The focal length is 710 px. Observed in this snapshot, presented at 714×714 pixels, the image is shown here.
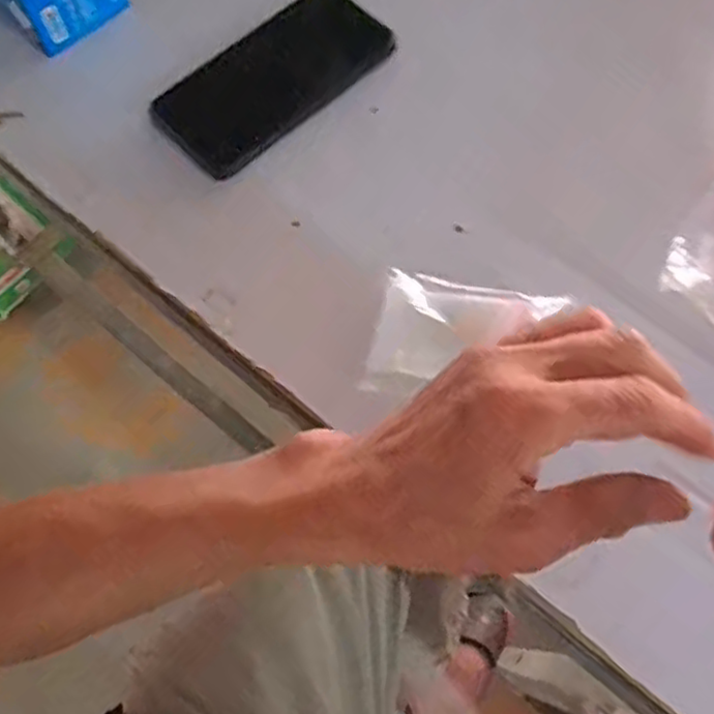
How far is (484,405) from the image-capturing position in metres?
0.244

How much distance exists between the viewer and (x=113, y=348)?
1159mm

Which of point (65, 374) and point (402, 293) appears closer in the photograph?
point (402, 293)

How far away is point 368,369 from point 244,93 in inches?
7.90

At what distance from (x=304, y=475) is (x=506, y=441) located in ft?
0.284

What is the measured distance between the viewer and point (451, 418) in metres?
0.253

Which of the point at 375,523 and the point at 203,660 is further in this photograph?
the point at 203,660

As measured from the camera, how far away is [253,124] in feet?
1.471

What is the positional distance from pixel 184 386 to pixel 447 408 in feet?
3.127

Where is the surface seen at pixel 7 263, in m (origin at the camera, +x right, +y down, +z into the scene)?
(-0.572, -0.154, 1.153)

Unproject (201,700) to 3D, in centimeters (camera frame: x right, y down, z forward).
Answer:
(-9.5, 20.9, 43.5)

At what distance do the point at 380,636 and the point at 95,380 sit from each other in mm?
845

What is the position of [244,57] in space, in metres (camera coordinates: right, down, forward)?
(-0.073, -0.195, 0.458)

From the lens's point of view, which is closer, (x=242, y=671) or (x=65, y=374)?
(x=242, y=671)

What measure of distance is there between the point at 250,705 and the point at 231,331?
0.753 feet

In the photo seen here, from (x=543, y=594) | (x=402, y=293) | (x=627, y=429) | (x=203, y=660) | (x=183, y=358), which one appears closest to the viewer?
(x=627, y=429)

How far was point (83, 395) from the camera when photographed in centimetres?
121.2

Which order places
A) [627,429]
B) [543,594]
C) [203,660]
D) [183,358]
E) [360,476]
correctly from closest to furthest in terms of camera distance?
[627,429] → [360,476] → [543,594] → [203,660] → [183,358]

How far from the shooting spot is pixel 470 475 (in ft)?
0.805

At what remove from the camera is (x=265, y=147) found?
0.449 metres

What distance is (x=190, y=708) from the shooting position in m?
0.434

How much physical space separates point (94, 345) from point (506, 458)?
1.042 m

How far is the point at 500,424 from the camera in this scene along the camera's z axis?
0.795 ft
